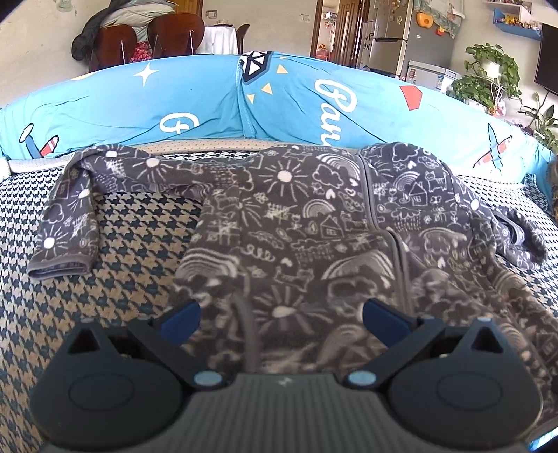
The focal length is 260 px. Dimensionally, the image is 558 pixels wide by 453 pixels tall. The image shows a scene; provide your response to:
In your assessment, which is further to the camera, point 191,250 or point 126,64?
point 126,64

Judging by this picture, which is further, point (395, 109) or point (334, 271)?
point (395, 109)

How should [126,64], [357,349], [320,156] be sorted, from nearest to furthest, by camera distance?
[357,349] < [320,156] < [126,64]

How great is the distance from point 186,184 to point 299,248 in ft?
0.494

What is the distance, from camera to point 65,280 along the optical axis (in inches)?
8.08

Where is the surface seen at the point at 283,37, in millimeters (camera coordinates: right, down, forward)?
(54, -2932, 3263)

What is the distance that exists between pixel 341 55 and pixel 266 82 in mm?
4514

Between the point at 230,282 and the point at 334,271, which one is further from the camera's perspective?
the point at 334,271

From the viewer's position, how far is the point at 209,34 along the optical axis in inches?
56.84

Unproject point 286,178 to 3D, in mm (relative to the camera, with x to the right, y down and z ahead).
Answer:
(9, -56, 304)

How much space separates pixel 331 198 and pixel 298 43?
417.4cm

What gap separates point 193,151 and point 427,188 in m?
0.387

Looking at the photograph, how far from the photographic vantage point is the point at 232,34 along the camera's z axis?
152.0 centimetres

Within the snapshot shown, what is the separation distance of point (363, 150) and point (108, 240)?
0.388 meters

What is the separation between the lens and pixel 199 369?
6.0 cm

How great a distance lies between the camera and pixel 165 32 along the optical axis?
1.142 metres

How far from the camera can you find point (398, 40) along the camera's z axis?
1694 mm

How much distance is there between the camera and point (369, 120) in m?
0.465

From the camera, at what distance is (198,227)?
229mm

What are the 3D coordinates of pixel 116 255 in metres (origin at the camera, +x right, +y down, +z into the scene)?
(-0.177, 0.029, 0.242)

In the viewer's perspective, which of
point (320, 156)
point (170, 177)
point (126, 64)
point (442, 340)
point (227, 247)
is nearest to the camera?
point (442, 340)

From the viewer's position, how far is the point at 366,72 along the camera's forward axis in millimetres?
447

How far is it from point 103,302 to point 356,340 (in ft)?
0.731
